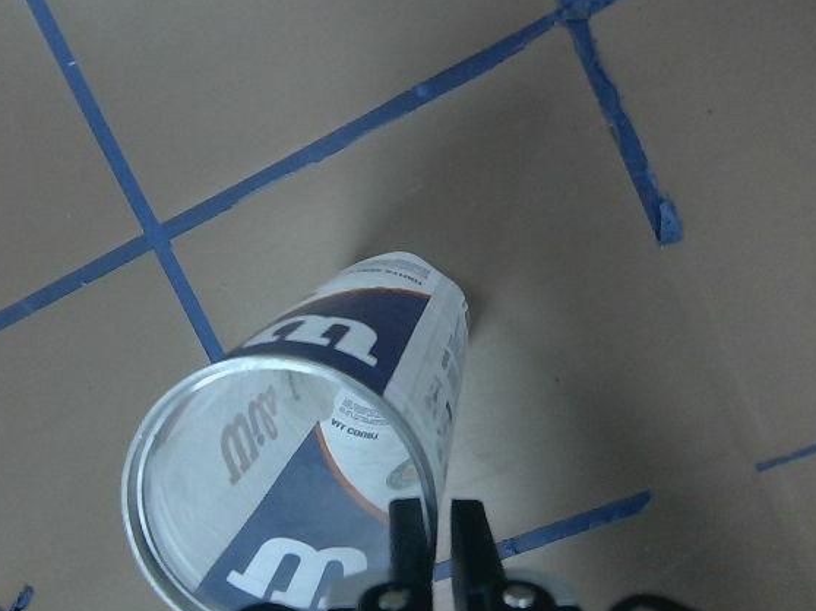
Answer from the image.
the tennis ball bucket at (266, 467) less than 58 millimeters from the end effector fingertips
nope

